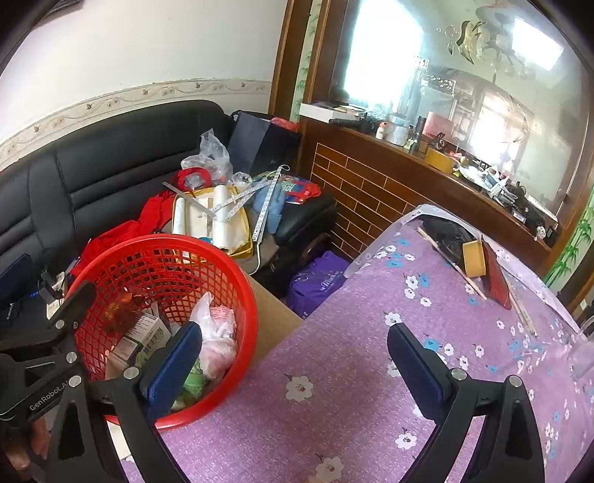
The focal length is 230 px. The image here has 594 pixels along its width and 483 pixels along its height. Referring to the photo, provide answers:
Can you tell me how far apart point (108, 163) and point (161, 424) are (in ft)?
3.165

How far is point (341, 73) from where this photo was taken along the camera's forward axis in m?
0.951

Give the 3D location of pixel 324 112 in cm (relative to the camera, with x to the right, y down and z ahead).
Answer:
(11.4, -54.0, 85.7)

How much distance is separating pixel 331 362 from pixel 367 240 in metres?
0.822

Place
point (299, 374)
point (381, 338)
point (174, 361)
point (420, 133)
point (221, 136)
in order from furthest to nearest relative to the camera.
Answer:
point (221, 136) > point (420, 133) > point (381, 338) > point (299, 374) > point (174, 361)

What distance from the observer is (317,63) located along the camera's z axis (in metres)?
0.845

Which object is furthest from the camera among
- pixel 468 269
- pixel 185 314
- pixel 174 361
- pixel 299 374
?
pixel 468 269

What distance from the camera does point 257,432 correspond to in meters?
0.131

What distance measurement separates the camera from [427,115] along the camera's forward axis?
74.2 centimetres

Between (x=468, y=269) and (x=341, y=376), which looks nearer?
(x=341, y=376)

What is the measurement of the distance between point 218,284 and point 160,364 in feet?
0.593

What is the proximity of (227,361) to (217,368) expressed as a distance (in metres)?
0.011

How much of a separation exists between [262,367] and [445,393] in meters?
0.163

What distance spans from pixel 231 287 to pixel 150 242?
11.3 cm

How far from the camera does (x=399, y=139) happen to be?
2.540 ft

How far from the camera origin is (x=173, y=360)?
7.1 cm

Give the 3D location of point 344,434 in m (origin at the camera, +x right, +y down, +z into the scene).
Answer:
(0.041, 0.158, 0.139)

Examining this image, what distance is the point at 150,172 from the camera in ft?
2.604

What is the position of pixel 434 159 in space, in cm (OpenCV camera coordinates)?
(46.0, -28.3, 64.5)

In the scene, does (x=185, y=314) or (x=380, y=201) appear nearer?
(x=185, y=314)

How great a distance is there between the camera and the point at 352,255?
1050 millimetres

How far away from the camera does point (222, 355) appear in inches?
6.52
